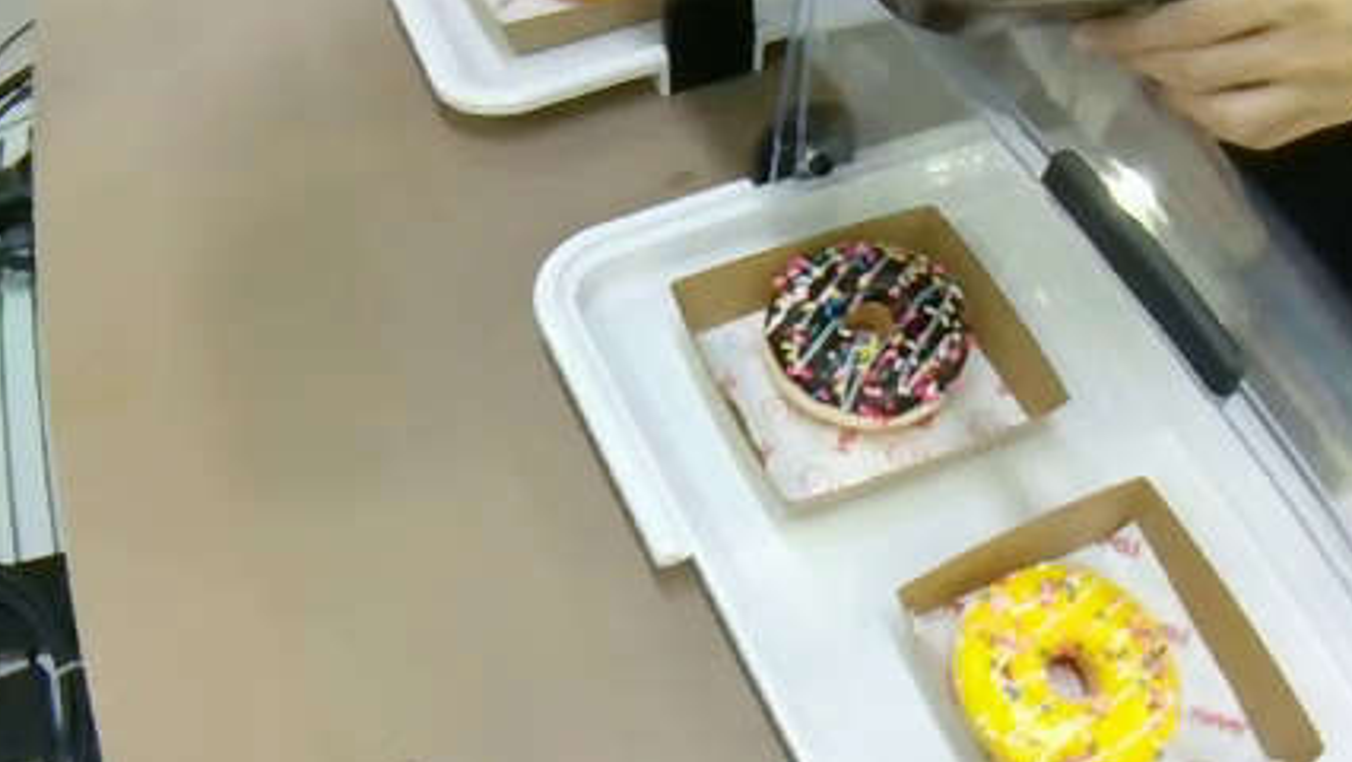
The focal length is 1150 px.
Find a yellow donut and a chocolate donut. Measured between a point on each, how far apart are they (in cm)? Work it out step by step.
Yellow donut: pixel (1096, 722), depth ≈ 41.4 cm
Chocolate donut: pixel (871, 334), depth ≈ 50.6 cm
Difference across the image ≈ 17.4 cm
Depth difference = 50.6 - 41.4 = 9.2 cm
Straight-line distance = √(difference across the image² + depth difference²) = √(17.4² + 9.2²) = 19.7 cm
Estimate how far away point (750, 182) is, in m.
0.562
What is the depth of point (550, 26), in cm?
63.4
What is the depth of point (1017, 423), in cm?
49.0
